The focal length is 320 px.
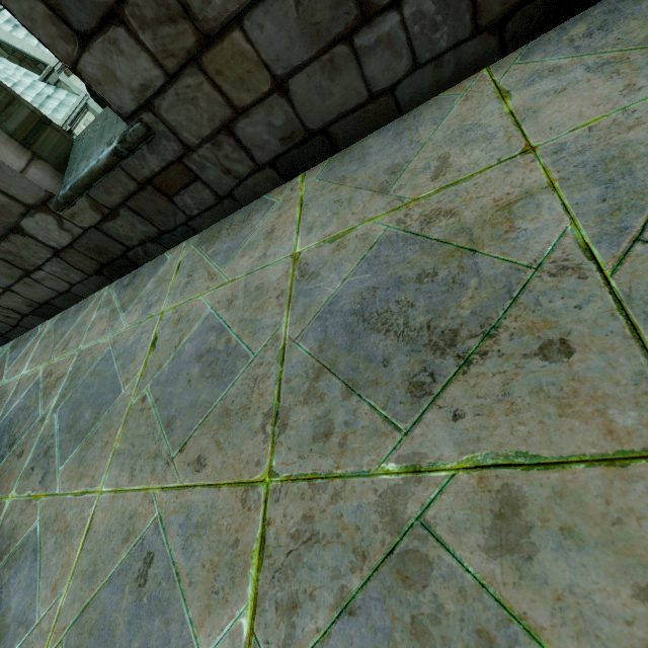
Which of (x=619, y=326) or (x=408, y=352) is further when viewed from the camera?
(x=408, y=352)

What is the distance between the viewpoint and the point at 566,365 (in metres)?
0.96

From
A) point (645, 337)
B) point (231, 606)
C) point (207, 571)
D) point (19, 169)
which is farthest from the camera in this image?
point (19, 169)

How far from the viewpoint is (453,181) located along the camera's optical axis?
1.51m

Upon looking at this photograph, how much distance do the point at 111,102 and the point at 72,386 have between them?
2.16m

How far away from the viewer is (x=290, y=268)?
1.86 meters

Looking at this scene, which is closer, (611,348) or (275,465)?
(611,348)

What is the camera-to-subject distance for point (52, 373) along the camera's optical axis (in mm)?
3076

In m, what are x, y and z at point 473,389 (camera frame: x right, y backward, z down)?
(0.49, -1.06, 0.21)

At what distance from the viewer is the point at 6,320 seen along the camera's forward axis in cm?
392

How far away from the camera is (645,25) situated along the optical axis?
1.34m

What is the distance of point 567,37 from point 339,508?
231 centimetres

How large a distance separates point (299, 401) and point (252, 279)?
3.02 feet

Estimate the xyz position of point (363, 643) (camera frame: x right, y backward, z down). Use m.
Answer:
(0.11, -0.91, 0.90)

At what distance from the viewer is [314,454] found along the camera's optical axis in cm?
126

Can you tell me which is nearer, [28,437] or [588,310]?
[588,310]

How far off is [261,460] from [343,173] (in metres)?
1.68

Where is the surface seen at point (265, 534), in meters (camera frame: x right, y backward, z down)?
(-0.22, -1.21, 0.79)

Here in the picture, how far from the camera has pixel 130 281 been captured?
3.07 m

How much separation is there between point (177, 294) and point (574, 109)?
2.50 metres

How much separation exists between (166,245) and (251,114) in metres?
1.44

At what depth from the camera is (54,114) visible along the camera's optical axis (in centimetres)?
1688

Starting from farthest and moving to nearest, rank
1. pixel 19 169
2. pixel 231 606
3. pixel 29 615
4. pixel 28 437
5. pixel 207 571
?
pixel 28 437 → pixel 19 169 → pixel 29 615 → pixel 207 571 → pixel 231 606
